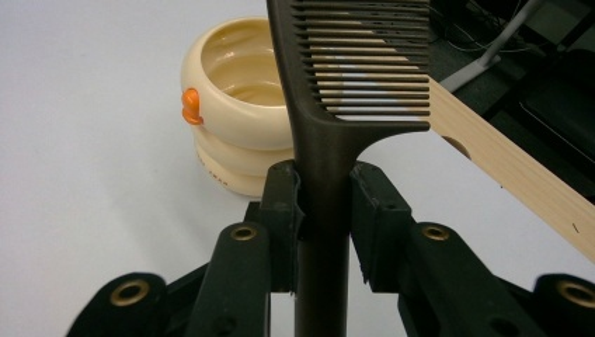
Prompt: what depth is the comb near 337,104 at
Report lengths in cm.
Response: 7.8 cm

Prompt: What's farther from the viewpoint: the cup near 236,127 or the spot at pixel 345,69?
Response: the cup near 236,127

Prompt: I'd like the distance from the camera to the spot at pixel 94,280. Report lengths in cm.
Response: 19.9 cm

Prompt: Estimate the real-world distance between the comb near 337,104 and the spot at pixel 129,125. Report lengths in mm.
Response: 240 mm

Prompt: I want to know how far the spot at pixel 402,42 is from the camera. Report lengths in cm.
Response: 8.0 cm

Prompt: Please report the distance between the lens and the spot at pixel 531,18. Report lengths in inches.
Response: 48.2 in

